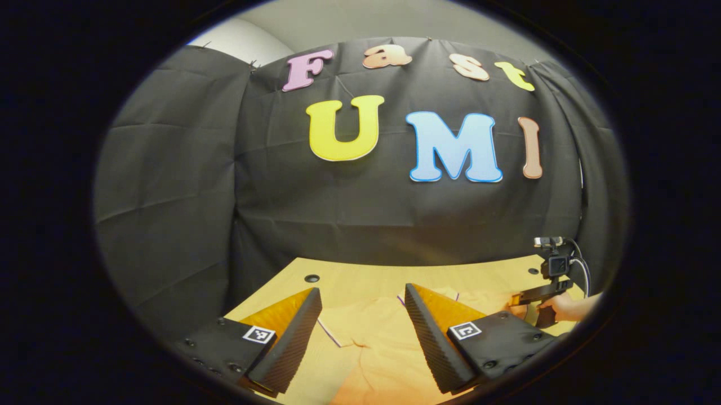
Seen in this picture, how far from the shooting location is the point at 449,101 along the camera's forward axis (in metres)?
0.534

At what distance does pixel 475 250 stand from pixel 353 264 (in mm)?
508

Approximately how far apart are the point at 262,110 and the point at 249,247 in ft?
2.764

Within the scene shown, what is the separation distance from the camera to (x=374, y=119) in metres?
0.620

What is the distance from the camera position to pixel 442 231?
24.60 inches

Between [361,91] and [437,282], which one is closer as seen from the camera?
[437,282]

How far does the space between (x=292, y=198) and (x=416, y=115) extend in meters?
0.635

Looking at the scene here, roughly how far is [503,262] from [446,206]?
0.391 meters

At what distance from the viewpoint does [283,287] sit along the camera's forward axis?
0.518 m

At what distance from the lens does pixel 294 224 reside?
759 mm

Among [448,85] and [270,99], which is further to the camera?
[270,99]

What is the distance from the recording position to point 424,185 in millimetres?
620

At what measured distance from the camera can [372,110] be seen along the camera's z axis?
615mm

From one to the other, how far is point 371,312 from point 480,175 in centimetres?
62.7

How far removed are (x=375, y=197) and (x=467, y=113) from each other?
540 millimetres

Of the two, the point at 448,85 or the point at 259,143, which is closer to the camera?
the point at 448,85

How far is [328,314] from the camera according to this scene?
0.399 metres

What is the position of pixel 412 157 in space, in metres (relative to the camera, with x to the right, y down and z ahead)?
(0.188, -0.207, 0.614)

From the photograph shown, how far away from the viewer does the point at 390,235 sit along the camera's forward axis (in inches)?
26.58

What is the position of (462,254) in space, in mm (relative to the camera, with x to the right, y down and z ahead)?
(405, 215, 617)

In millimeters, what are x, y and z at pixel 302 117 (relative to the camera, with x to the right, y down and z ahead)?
(-260, -455, 684)
